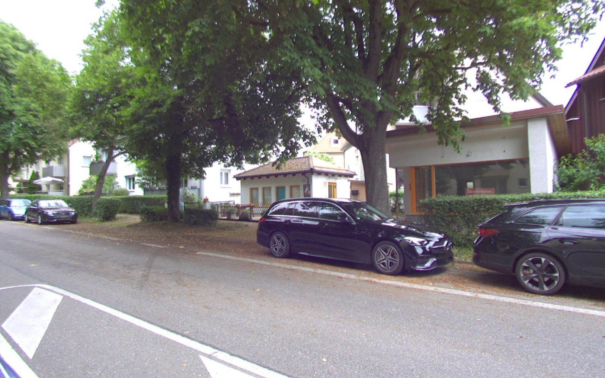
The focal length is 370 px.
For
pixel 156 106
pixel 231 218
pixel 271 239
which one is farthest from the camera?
pixel 231 218

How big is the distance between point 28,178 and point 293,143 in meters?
52.3

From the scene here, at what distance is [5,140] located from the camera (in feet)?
103

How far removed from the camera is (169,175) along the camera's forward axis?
17105 millimetres

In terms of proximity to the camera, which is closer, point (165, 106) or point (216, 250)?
point (216, 250)

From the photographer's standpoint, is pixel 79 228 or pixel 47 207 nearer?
pixel 79 228

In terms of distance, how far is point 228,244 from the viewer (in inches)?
462

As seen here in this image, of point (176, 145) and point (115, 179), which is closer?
point (176, 145)

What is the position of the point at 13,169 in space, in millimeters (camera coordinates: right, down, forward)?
(-27454, -1847, 34977)

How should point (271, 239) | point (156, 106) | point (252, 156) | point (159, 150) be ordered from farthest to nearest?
point (252, 156), point (159, 150), point (156, 106), point (271, 239)

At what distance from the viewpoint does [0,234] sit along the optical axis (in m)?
15.3

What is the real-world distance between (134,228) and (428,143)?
13873mm

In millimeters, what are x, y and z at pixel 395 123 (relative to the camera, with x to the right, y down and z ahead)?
(3189, -2194, 12746)

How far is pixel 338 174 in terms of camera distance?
907 inches

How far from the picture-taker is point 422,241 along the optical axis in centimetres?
691

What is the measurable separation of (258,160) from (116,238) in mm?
7525

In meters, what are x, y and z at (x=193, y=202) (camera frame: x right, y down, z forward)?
(-7.98, 0.99, 27.10)

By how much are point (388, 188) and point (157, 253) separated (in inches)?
258

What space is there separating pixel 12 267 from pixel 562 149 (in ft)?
61.8

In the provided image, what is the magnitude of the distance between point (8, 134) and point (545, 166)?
126 ft

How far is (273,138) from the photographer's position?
45.7 ft

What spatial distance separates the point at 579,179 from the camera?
42.2ft

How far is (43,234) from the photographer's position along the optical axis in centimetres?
1485
